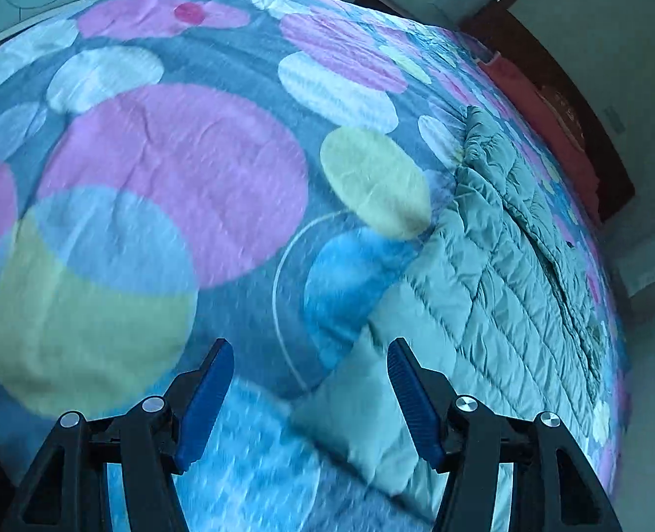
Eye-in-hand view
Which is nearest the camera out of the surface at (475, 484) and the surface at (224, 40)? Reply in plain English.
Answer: the surface at (475, 484)
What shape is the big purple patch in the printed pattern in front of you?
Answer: Round, like a circle
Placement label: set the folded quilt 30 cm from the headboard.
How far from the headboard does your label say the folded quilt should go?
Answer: The label says it should go 30 cm from the headboard.
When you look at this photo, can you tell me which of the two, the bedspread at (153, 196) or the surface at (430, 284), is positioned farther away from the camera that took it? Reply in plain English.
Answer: Probably the surface at (430, 284).
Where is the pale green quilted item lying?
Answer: On top of the bed
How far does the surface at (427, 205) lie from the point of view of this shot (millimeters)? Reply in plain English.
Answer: It's 240mm away.
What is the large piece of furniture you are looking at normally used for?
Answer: It is normally used for sleeping or resting on.
